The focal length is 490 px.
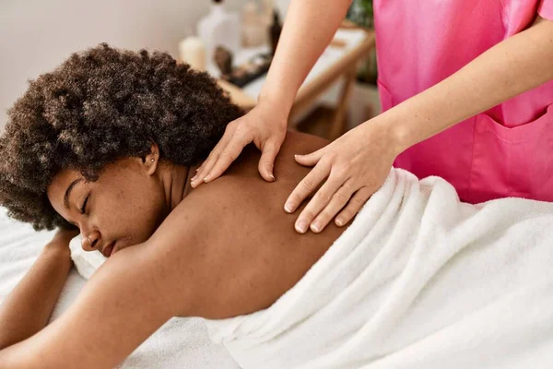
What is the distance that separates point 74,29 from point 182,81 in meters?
0.94

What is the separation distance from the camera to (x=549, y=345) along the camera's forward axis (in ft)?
2.68

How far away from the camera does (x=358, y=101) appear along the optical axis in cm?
310

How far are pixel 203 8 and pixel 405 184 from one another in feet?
5.46

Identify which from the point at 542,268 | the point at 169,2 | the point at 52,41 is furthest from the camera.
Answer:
the point at 169,2

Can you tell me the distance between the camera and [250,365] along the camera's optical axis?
0.93m

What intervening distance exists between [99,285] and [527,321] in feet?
2.31

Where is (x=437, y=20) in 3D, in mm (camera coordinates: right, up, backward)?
(343, 349, -1052)

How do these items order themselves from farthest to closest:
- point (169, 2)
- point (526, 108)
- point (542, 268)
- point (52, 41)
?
1. point (169, 2)
2. point (52, 41)
3. point (526, 108)
4. point (542, 268)

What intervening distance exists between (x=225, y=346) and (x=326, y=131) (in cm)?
230

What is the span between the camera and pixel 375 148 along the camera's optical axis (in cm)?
92

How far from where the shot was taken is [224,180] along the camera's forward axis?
0.91 meters

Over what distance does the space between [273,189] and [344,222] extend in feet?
0.48

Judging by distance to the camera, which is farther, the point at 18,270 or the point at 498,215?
the point at 18,270

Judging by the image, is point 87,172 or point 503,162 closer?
point 87,172

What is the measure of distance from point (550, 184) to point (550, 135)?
0.13 metres

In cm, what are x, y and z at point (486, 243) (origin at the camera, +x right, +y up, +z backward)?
(38, -11, -90)

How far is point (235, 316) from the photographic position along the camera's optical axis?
87 cm

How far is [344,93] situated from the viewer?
278 cm

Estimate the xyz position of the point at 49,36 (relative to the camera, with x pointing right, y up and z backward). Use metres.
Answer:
(-0.76, 0.50, -1.66)

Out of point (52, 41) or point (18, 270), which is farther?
point (52, 41)

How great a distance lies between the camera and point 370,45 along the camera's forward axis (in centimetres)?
239

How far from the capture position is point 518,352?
828 millimetres
